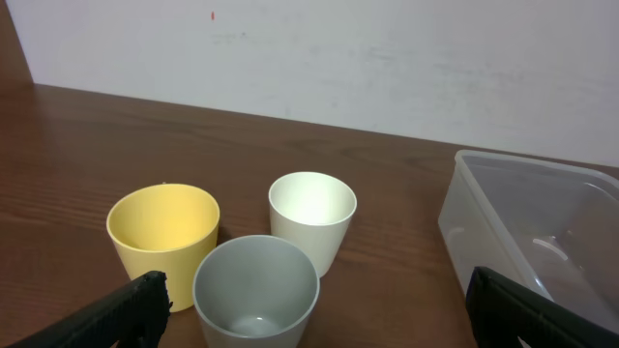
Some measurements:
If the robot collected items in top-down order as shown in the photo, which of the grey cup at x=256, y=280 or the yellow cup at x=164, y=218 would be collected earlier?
the yellow cup
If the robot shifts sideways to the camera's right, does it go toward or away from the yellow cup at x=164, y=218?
away from
